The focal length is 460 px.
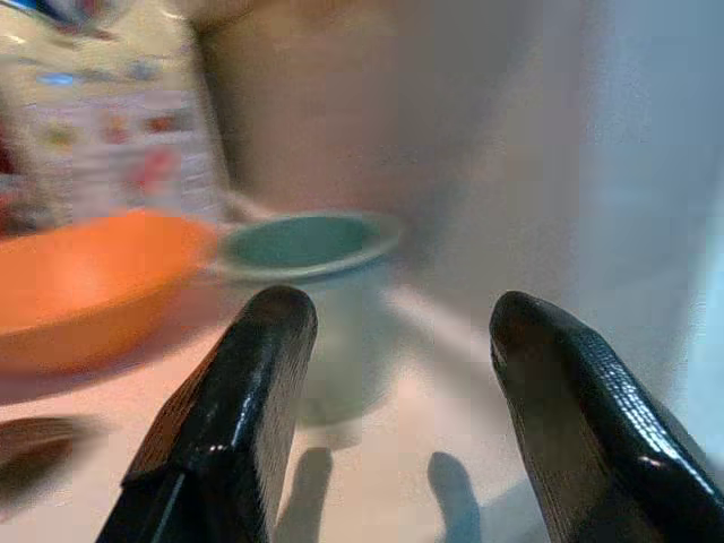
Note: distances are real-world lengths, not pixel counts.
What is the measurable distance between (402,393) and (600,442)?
17.6cm

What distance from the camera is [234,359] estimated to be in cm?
6.9

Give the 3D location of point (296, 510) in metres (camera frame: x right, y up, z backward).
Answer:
(-0.027, -0.091, -0.174)

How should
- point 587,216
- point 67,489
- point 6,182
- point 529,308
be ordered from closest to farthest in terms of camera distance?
point 529,308 → point 587,216 → point 67,489 → point 6,182

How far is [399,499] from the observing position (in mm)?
176

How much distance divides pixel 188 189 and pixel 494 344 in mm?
363

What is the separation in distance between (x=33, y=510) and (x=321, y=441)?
11.5cm

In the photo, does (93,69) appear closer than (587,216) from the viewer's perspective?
No

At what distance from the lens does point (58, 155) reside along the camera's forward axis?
0.351m

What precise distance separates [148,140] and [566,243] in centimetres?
34.6

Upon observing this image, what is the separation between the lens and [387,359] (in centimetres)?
23.1

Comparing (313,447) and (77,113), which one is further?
(77,113)

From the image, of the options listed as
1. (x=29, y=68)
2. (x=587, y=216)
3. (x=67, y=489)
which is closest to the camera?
(x=587, y=216)

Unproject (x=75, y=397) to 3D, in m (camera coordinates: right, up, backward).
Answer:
(-0.154, -0.067, -0.242)

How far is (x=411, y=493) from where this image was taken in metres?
0.178

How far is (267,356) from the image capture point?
0.070 m

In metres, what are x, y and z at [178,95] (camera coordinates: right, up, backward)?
(-0.159, 0.146, -0.386)

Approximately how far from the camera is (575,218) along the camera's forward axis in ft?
0.519

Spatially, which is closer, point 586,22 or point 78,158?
point 586,22

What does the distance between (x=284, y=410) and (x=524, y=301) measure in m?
0.053

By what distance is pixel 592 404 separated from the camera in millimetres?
64

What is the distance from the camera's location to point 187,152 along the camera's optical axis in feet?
1.309

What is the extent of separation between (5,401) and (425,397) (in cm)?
21.9
